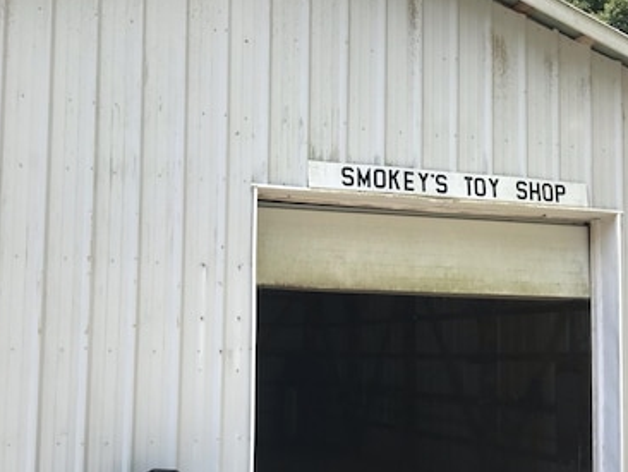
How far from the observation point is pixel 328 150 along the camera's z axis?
20.1ft

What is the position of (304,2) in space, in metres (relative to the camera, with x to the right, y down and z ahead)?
(-0.07, -1.64, 6.25)

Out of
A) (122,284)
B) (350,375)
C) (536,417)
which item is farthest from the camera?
(350,375)

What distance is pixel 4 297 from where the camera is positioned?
5.26 metres

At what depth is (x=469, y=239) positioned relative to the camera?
684 cm

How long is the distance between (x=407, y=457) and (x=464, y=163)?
8745 mm

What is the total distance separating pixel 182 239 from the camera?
5.68m

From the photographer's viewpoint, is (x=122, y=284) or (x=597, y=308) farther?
(x=597, y=308)

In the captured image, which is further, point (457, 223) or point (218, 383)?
point (457, 223)

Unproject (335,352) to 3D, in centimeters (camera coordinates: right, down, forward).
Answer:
(42, 228, 1684)

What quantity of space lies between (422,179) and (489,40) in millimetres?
1272

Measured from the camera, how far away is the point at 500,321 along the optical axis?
39.8ft

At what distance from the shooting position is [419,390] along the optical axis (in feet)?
46.0

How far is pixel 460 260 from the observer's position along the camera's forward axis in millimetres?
6795

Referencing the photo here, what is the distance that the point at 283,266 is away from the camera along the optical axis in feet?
20.6

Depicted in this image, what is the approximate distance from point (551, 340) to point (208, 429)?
667cm

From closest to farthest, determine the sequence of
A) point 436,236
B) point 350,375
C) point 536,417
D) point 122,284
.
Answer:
point 122,284
point 436,236
point 536,417
point 350,375

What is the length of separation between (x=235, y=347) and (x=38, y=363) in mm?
1265

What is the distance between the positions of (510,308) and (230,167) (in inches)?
278

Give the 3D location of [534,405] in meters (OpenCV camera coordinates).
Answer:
(2.92, 2.25, 11.45)

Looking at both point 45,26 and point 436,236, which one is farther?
point 436,236

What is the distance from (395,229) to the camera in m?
6.63

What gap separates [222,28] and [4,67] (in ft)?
4.81
